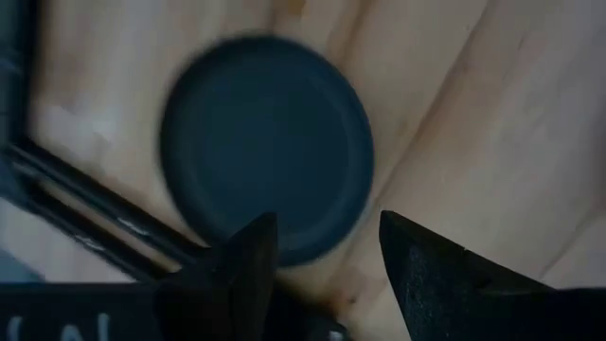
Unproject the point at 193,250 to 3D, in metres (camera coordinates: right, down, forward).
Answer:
(-0.112, 0.077, 0.307)

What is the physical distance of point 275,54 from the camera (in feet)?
0.827

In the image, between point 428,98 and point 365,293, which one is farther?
point 365,293

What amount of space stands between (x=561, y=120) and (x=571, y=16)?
0.068m

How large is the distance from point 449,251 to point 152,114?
11.79 inches

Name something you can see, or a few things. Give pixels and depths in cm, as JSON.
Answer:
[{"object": "charcoal plate", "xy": [265, 142], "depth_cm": 26.7}]

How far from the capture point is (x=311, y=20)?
0.242 meters

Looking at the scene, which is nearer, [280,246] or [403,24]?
[403,24]

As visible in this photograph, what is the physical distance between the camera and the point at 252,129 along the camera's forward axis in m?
0.268

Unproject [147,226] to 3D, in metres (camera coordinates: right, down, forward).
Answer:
(-0.162, 0.055, 0.312)

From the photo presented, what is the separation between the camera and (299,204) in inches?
10.55

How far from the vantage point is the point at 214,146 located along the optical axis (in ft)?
0.917

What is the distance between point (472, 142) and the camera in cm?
23.1

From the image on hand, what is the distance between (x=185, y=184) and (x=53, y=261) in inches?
9.06

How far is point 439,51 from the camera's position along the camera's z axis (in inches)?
8.81

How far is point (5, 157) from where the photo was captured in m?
0.330

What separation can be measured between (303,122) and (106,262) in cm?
26.2

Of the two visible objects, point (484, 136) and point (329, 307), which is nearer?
point (484, 136)
